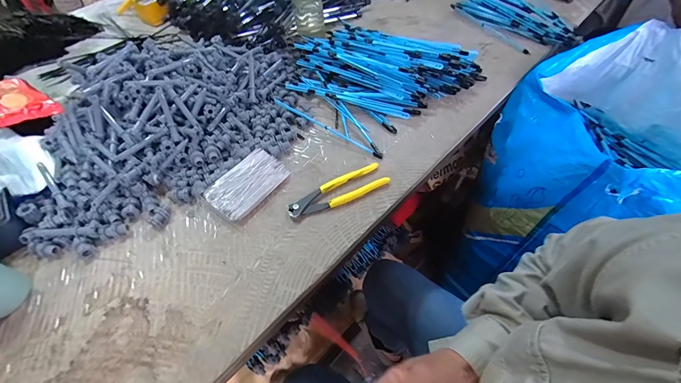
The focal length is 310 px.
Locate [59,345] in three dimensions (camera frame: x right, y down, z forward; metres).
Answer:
(-0.357, 0.196, 0.398)

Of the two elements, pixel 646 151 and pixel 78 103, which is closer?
pixel 78 103

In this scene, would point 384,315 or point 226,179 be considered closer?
point 226,179

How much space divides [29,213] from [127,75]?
0.265 meters

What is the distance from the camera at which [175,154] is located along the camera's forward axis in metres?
0.529

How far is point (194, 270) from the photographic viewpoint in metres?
0.445

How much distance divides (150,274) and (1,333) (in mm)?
191

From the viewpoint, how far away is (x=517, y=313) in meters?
0.338

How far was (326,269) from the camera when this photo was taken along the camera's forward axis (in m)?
0.431

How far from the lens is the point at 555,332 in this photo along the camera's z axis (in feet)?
0.742

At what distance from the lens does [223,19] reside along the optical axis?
723mm

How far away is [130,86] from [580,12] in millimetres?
977

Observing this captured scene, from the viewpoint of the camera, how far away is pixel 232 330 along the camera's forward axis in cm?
39.3

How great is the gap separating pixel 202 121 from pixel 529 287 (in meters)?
0.555

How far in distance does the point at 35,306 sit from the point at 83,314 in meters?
0.078

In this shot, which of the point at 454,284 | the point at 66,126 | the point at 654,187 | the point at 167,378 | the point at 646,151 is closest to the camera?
the point at 167,378

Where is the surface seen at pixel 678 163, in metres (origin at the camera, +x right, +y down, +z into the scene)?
(0.672, -0.056, 0.625)

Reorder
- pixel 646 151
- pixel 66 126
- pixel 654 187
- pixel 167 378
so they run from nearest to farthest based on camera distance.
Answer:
1. pixel 167 378
2. pixel 654 187
3. pixel 66 126
4. pixel 646 151

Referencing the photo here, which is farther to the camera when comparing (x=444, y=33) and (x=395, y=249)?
(x=395, y=249)

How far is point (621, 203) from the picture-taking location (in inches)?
18.38

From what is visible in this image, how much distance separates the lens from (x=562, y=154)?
49.8 cm

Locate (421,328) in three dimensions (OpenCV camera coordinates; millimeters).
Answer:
(146, 248, 566)

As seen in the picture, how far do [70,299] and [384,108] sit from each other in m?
0.575
